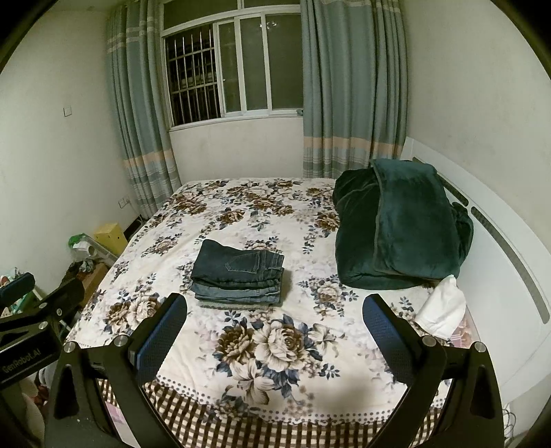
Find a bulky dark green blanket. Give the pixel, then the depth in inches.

(399, 224), 29.7 in

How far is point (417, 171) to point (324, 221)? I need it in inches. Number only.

23.6

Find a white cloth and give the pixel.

(441, 307)

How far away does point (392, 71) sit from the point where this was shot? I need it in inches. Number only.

43.6

